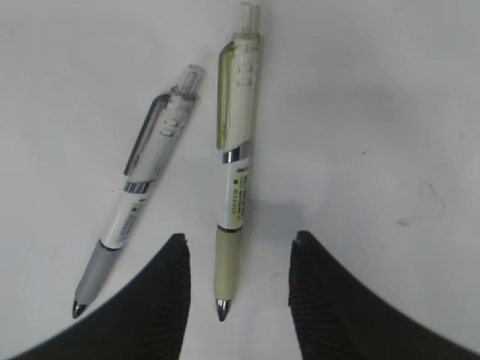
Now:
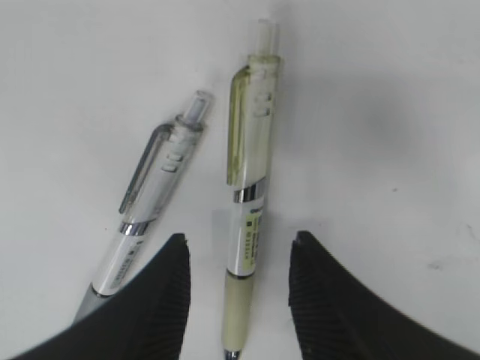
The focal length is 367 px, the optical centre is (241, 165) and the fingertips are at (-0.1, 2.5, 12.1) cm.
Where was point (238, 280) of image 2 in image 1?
[227, 233]
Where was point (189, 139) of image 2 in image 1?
[183, 107]
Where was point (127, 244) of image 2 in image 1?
[130, 202]
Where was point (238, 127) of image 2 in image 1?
[225, 96]
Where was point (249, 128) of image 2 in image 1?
[234, 96]
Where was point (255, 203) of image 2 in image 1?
[241, 163]
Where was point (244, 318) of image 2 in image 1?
[234, 270]
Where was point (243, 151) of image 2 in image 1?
[230, 117]
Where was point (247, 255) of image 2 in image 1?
[235, 210]
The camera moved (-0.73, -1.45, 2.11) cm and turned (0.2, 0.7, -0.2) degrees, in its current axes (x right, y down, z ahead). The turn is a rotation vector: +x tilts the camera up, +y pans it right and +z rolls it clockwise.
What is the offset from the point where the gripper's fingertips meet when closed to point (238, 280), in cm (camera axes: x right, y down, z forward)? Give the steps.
Match in image 1: (227, 233)
Lens distortion: small
With the camera's turn undone = (227, 233) rotated by (-0.2, -0.7, 0.2) degrees = (222, 234)
Parallax in y = 234 − 280 = -46 px
Pixels from centre = 234 − 165 = 69 px
Depth = (focal length × move down − pixels from centre × move ahead) ÷ parallax = (367 × (-1.45) − 69 × 2.11) ÷ (-46) = (-532.15 − 145.59) ÷ (-46) = -677.74 ÷ (-46) = 14.7 cm
Right of the camera = (x − centre x) × depth ÷ focal length = (238 − 241) × 14.7 ÷ 367 = -0.1 cm
Down from the camera = (y − centre y) × depth ÷ focal length = (280 − 165) × 14.7 ÷ 367 = 4.6 cm
Offset = (right, down, depth) − fingertips = (-0.1, 4.6, 14.7) − (-0.1, 2.5, 12.1) = (0.0, 2.1, 2.6) cm
Would the fingertips close on that exact spot? no
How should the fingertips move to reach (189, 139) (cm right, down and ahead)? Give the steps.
Match in image 1: (183, 107)
Lens distortion: small
With the camera's turn undone = (183, 107) rotated by (-0.2, -0.7, 0.2) degrees = (179, 108)
Parallax in y = 108 − 139 = -31 px
Pixels from centre = 108 − 165 = -57 px
Depth = (focal length × move down − pixels from centre × move ahead) ÷ parallax = (367 × (-1.45) − (-57) × 2.11) ÷ (-31) = (-532.15 − (-120.27)) ÷ (-31) = -411.88 ÷ (-31) = 13.3 cm
Right of the camera = (x − centre x) × depth ÷ focal length = (189 − 241) × 13.3 ÷ 367 = -1.9 cm
Down from the camera = (y − centre y) × depth ÷ focal length = (139 − 165) × 13.3 ÷ 367 = -0.9 cm
Offset = (right, down, depth) − fingertips = (-1.9, -0.9, 13.3) − (-0.1, 2.5, 12.1) = (-1.8, -3.4, 1.2) cm
Would the fingertips close on that exact spot? no
